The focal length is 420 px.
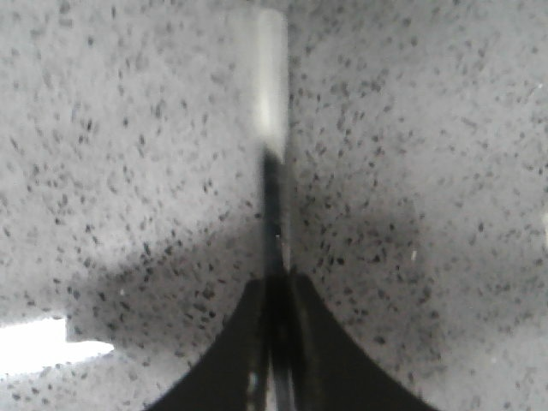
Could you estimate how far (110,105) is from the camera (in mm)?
120

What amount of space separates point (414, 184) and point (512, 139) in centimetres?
3.4

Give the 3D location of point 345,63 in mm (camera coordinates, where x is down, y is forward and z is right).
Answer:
(-40, 127, 22)

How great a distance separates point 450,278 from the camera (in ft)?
0.439

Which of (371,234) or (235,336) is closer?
(235,336)

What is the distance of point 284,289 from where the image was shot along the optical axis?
108 mm

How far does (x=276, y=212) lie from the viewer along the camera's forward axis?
0.416 feet

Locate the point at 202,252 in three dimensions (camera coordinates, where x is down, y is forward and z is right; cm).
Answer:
(1.7, 12.5, -2.0)

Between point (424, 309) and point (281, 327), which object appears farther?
point (424, 309)

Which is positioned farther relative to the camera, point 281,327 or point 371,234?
point 371,234

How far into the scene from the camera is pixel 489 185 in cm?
13.4

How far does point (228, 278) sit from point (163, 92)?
0.058 meters

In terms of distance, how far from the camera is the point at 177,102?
0.401ft

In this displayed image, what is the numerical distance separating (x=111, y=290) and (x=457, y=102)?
118mm

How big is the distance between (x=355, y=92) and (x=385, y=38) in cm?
1.9

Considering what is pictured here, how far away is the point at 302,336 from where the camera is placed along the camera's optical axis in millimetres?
85

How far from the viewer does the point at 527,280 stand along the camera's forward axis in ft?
0.448

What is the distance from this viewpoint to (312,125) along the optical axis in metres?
0.127

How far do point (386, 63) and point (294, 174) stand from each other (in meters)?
0.044

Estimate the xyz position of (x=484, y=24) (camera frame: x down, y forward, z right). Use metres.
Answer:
(-0.053, 0.131, 0.066)

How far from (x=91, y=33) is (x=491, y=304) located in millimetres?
146
